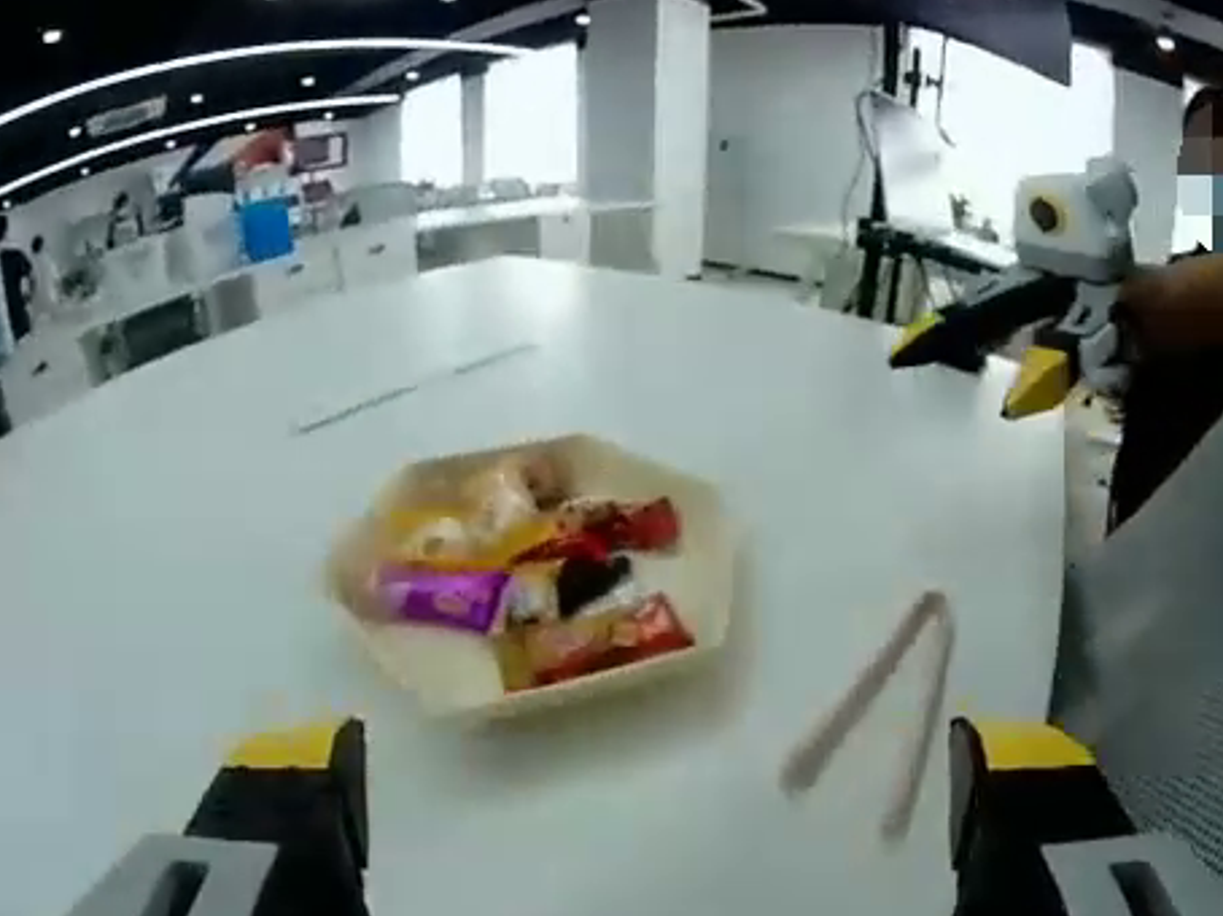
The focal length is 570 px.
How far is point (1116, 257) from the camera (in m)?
0.236
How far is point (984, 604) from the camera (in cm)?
28.0
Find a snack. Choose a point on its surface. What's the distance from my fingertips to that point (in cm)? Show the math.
Where the fingertips would meet: at (642, 700), depth ≈ 12.4 cm
Snack: at (593, 642), depth ≈ 23.6 cm
Forward = object depth - fingertip depth = 23.6 - 12.4 = 11.2 cm
Right of the fingertips ≈ -2.3 cm
Down from the fingertips ≈ 1.9 cm
Straight-line distance = √(forward² + right² + down²) = √(11.2² + (-2.3)² + 1.9²) = 11.6 cm
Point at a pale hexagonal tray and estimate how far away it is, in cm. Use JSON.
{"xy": [451, 669], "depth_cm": 23.0}
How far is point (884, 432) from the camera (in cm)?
47.0
